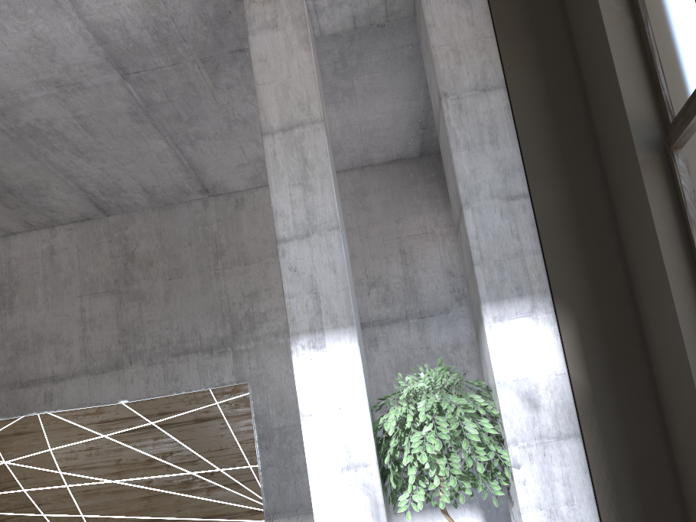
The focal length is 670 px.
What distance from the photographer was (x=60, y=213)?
26.1 ft

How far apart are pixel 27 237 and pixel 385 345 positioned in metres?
4.56

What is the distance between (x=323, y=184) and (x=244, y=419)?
3.81m

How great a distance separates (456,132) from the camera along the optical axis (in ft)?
14.1

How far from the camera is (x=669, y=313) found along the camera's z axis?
3381 mm

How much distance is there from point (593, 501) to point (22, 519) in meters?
6.16

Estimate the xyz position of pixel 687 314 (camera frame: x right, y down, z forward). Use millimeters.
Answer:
(1659, 261, 3291)

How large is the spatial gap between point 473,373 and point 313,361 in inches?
143

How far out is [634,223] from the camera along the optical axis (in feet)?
12.2

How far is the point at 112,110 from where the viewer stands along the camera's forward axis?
6.28m

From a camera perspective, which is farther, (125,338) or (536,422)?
(125,338)

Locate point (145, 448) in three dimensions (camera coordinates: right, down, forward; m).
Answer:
(-2.24, 2.06, 7.19)

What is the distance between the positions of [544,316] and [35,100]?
4651mm

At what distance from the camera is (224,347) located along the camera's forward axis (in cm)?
754

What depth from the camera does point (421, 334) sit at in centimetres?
735

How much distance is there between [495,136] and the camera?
4249 mm

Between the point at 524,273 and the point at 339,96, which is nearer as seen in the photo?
the point at 524,273

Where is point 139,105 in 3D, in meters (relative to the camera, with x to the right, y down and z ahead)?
(-1.87, -1.37, 6.27)

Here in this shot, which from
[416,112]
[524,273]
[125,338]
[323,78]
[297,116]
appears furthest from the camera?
[125,338]

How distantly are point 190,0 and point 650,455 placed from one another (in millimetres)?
4362

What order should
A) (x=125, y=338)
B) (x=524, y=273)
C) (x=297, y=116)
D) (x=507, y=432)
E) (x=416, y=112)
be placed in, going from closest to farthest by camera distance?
(x=507, y=432) → (x=524, y=273) → (x=297, y=116) → (x=416, y=112) → (x=125, y=338)

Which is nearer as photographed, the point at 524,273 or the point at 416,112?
the point at 524,273

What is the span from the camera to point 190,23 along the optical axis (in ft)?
17.8
